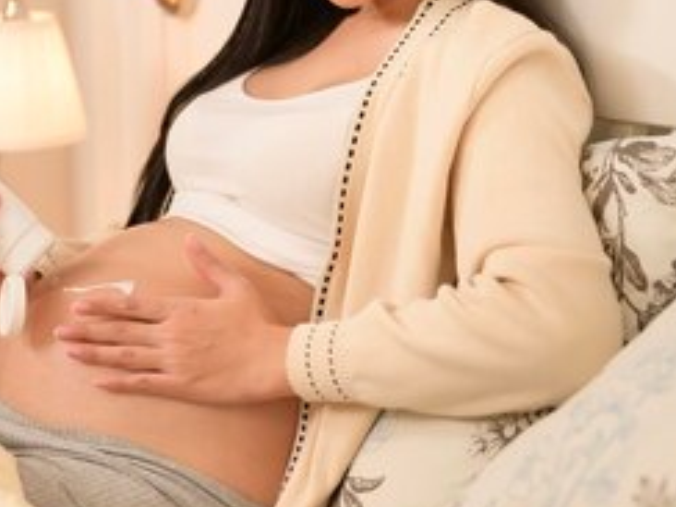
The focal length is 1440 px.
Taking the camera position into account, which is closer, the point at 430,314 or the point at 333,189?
the point at 430,314

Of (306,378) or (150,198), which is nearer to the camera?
(306,378)

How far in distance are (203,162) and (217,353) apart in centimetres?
31

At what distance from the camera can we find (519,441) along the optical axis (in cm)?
105

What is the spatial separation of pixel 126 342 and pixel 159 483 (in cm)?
13

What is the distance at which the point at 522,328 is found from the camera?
3.71ft

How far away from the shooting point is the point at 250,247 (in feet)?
4.70

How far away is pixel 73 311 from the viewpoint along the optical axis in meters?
1.33

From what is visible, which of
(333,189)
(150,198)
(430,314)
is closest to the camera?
(430,314)

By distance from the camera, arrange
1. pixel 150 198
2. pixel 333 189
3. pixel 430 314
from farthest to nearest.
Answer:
pixel 150 198
pixel 333 189
pixel 430 314

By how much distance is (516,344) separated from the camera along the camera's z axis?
1.13m

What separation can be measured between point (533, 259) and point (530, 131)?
13 centimetres

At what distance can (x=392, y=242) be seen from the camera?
1.30 meters

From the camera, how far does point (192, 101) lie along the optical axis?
1618mm

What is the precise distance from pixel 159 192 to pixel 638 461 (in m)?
0.88

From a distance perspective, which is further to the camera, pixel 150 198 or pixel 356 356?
pixel 150 198

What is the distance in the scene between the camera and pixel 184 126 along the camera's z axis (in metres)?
1.56

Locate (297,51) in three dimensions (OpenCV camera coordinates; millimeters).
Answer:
(-44, -221, 1575)

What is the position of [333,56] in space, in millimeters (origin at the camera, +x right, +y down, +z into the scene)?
(-4, -203, 1488)

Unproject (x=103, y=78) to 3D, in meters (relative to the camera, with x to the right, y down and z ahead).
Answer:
(-0.40, -0.30, 2.41)

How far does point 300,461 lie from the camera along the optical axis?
1.26 m

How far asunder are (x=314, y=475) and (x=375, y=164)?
28 centimetres

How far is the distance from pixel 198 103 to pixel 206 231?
0.60 feet
